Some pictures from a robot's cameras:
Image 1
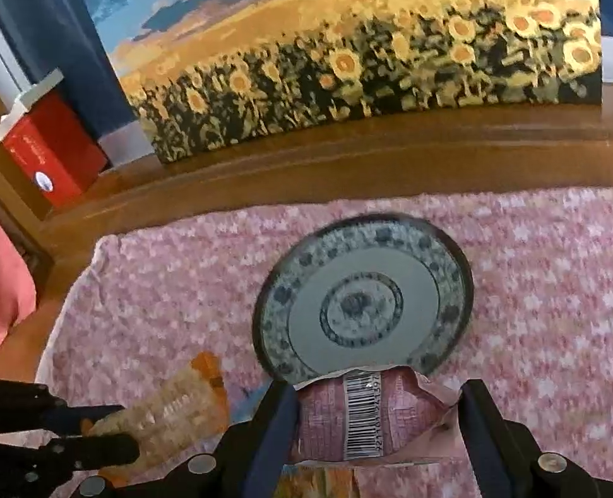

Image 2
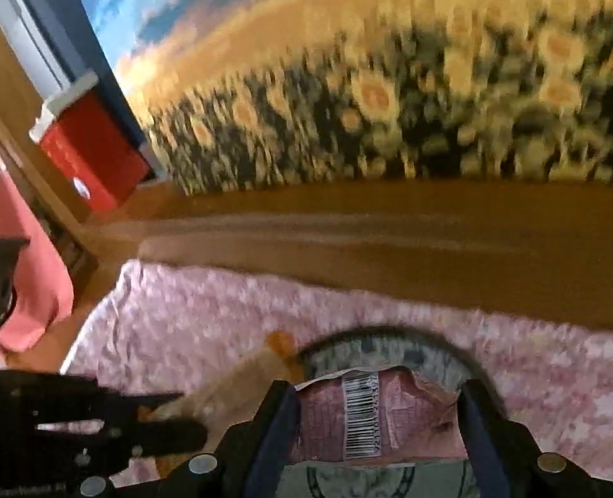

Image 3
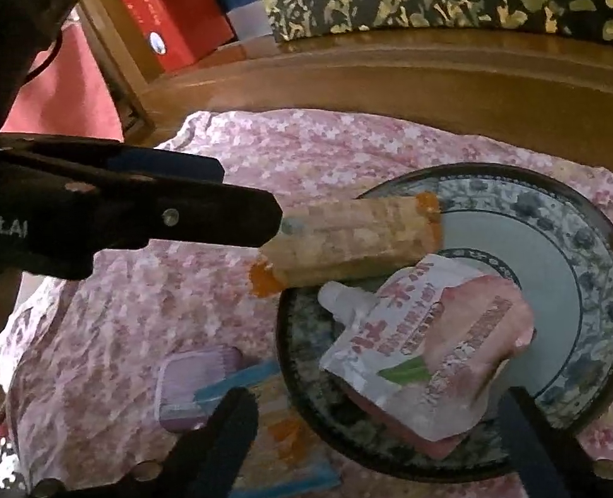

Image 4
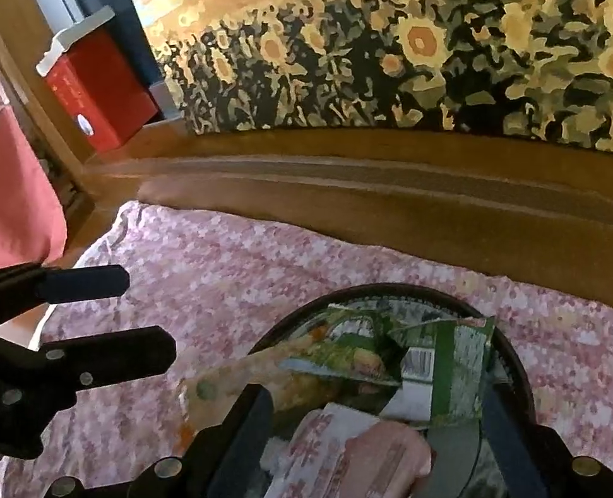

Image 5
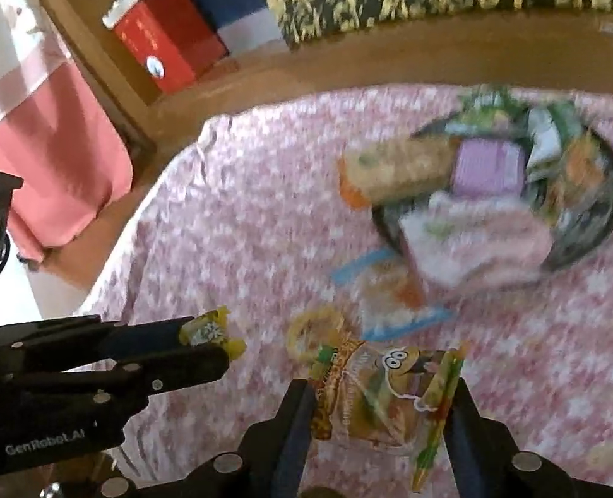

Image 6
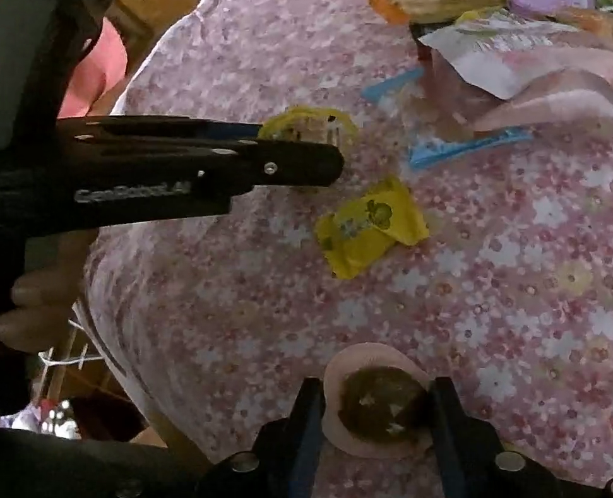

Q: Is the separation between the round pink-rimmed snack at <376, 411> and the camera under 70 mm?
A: No
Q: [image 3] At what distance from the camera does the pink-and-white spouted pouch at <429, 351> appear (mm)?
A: I'd estimate 128 mm.
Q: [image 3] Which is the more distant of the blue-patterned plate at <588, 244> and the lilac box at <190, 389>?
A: That's the lilac box.
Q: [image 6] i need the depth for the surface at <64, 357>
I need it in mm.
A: About 1060 mm.
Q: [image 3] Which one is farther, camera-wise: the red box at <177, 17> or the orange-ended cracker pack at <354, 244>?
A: The red box, it's more distant.
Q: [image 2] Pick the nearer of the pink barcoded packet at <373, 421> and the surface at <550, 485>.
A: Going with the surface at <550, 485>.
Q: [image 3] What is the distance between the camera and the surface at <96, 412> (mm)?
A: 225 mm from the camera.
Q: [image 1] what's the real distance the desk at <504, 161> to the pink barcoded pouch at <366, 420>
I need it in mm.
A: Best guess: 255 mm.
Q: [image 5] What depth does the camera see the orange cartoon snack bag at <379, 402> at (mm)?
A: About 104 mm from the camera.
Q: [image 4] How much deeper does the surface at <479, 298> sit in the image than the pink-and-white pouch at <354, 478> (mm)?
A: Around 51 mm deeper.
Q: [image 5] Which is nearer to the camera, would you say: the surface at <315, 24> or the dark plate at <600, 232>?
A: The nearer one is the dark plate at <600, 232>.
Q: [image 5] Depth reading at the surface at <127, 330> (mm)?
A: Looks like 191 mm.
